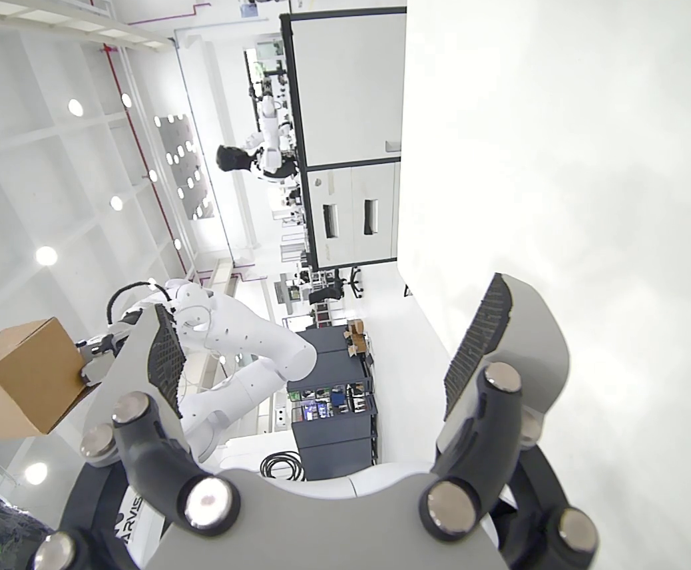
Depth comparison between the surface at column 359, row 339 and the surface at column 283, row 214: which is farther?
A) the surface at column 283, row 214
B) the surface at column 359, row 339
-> A
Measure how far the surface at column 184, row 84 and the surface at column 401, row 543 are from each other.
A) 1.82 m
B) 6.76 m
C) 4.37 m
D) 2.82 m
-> B
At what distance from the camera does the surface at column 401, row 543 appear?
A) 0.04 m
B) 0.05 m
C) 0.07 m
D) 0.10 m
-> B
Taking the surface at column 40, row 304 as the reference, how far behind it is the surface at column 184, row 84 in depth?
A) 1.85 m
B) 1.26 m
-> A
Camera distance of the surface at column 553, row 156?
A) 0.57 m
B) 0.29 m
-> B
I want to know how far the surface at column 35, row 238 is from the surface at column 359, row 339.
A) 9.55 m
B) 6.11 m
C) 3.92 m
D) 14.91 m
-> C
